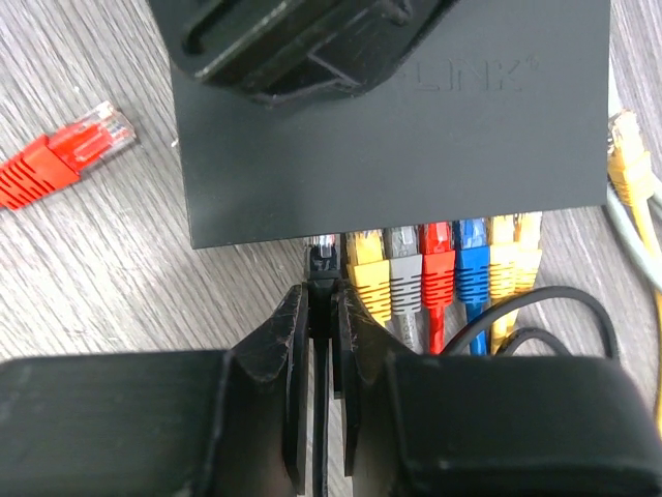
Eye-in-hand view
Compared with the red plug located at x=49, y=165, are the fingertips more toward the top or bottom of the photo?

bottom

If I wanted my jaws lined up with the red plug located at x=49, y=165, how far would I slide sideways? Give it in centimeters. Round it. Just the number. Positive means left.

8

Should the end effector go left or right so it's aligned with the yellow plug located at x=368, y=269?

right

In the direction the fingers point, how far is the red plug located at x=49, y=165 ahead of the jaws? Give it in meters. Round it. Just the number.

0.01

